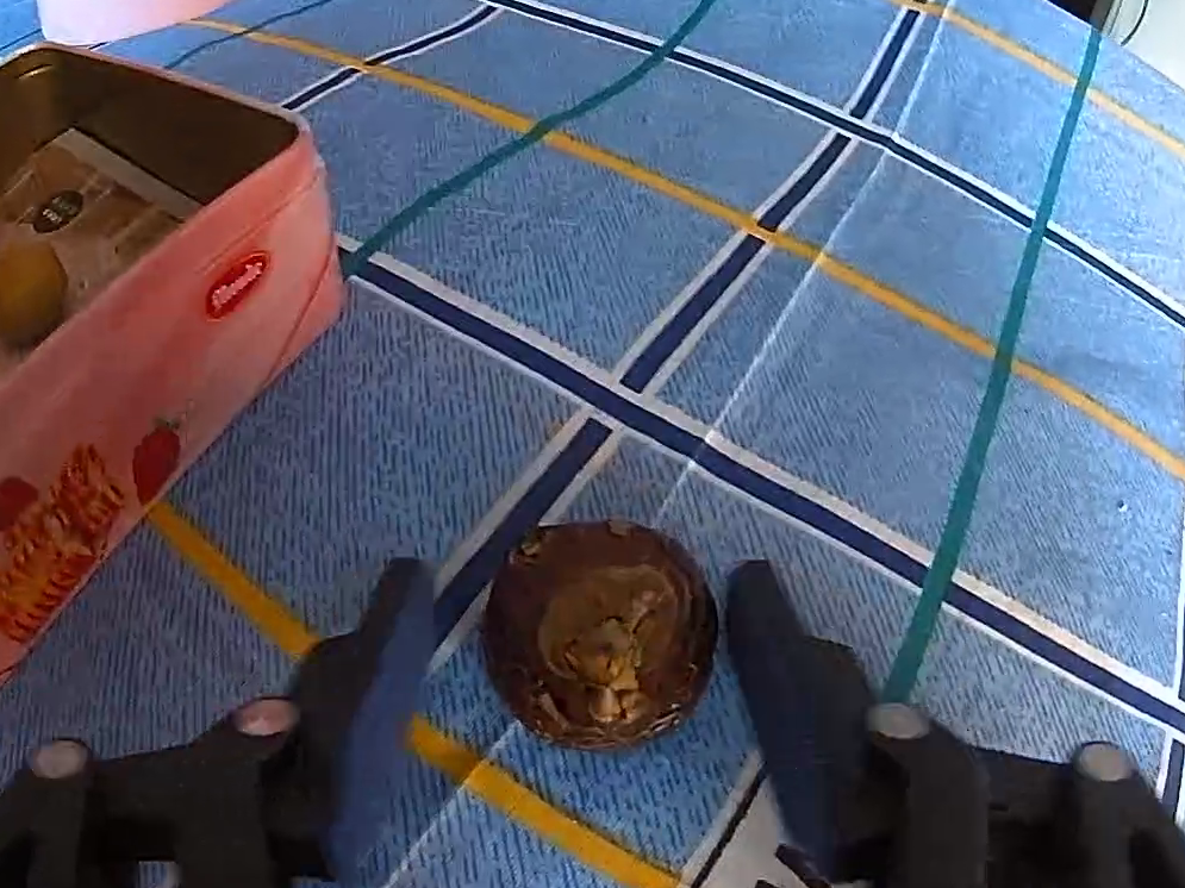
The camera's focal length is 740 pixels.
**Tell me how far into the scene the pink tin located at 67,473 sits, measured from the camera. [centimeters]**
10.5 cm.

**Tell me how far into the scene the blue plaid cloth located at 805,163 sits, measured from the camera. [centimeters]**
22.8 cm.

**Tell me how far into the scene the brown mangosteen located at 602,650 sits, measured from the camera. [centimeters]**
10.0 cm.

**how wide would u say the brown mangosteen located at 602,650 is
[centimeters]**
3.7 cm.

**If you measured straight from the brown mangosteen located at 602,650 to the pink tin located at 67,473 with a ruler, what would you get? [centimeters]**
9.5 cm.

